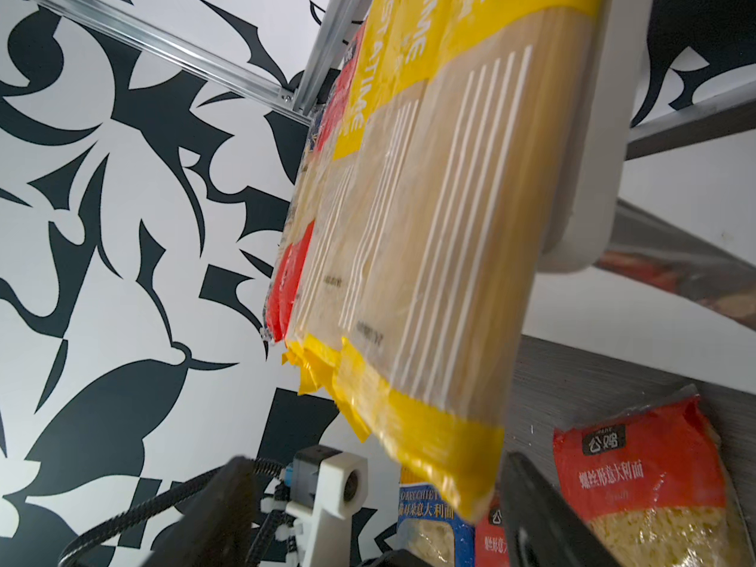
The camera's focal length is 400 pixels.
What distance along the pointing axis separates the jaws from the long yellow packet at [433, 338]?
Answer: About 25 millimetres, forward only.
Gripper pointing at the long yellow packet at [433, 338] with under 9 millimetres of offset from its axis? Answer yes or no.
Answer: No.
